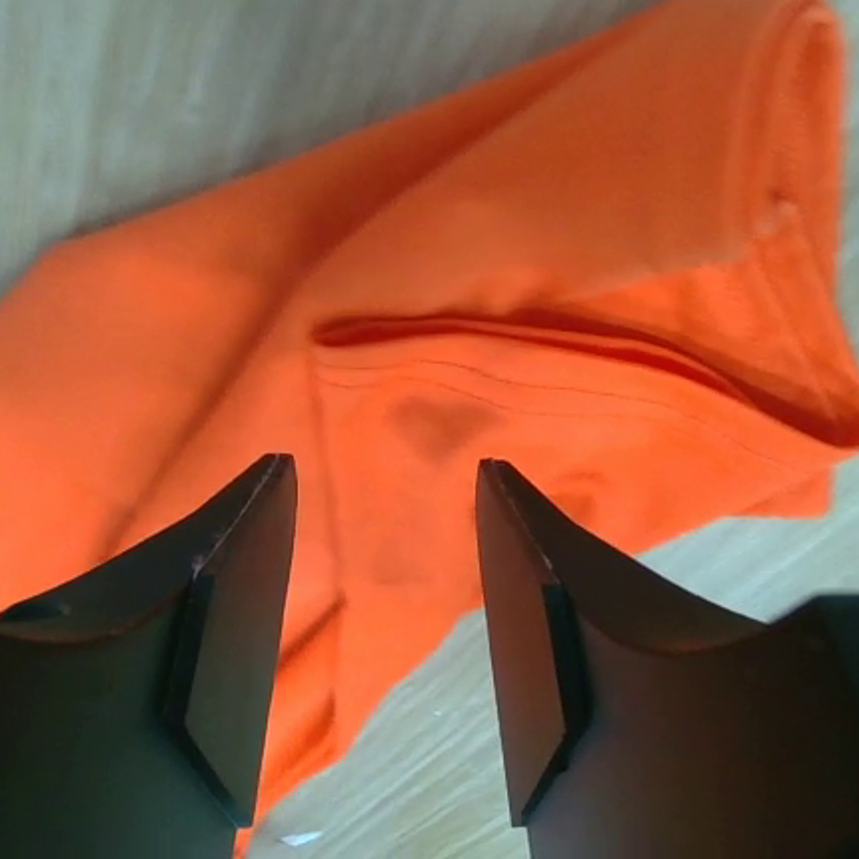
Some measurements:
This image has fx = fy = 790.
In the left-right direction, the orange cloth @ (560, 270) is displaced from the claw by 3.4 centimetres to the right.
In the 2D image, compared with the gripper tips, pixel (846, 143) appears higher.
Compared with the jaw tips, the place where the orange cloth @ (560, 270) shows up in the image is higher.
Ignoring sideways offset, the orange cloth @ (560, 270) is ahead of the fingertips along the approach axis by 3.2 centimetres.
